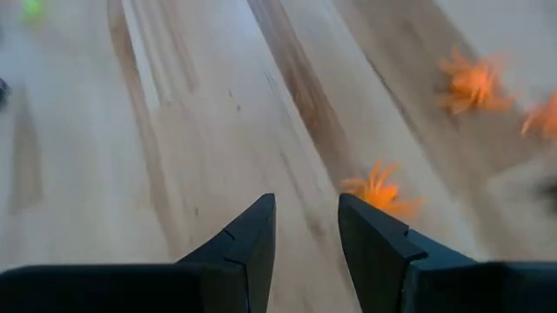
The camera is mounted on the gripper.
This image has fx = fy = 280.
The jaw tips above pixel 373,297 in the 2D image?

yes

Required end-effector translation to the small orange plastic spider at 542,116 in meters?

0.100 metres right / 0.030 metres up / 0.023 metres forward

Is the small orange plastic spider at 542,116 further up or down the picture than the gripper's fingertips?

up

